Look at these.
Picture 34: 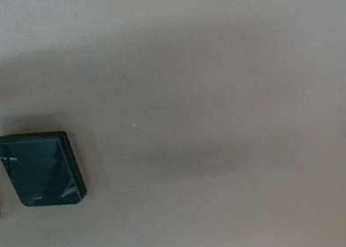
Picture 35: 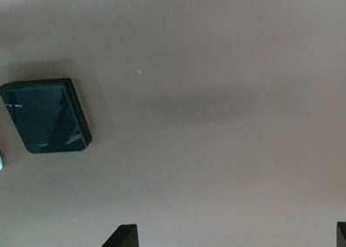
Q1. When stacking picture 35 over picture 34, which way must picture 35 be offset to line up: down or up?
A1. down

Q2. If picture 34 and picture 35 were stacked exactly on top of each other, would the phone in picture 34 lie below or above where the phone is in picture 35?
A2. below

